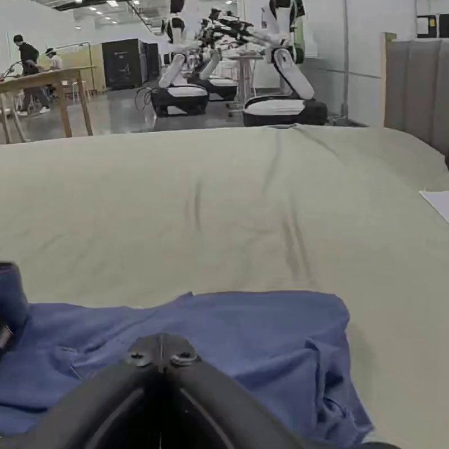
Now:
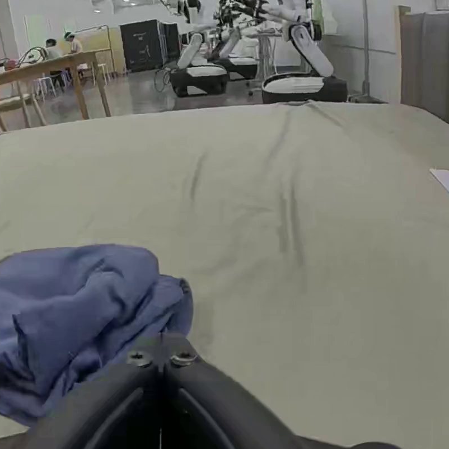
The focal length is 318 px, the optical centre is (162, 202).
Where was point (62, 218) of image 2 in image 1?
[64, 239]
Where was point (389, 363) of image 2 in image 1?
[404, 372]
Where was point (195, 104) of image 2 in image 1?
[177, 125]
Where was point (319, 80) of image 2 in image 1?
[300, 102]
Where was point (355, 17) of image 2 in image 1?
[336, 41]
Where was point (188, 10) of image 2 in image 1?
[172, 31]
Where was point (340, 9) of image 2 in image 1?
[321, 33]
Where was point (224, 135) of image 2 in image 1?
[217, 157]
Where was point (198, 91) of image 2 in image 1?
[178, 111]
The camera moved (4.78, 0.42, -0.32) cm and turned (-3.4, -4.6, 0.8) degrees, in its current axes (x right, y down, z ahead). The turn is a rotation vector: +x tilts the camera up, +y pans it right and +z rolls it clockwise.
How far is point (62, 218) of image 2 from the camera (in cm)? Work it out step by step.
Match in image 1: (64, 239)
Lens distortion: small
With the camera's turn undone = (64, 239) rotated by (3.4, 4.6, -0.8) degrees = (92, 221)
Shift in x = 92 - 62 = 30 px
Pixels from centre = 92 - 162 = -70 px
Depth = (focal length · move right - pixels from centre · move ahead) / shift = (318 · 4.78 - (-70) · (-0.32)) / 30 = (1520.04 - 22.4) / 30 = 1497.64 / 30 = 49.9 cm
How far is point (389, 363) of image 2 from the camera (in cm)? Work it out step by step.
Match in image 1: (404, 372)
Lens distortion: too large to triangulate
Depth ≈ 20.2 cm
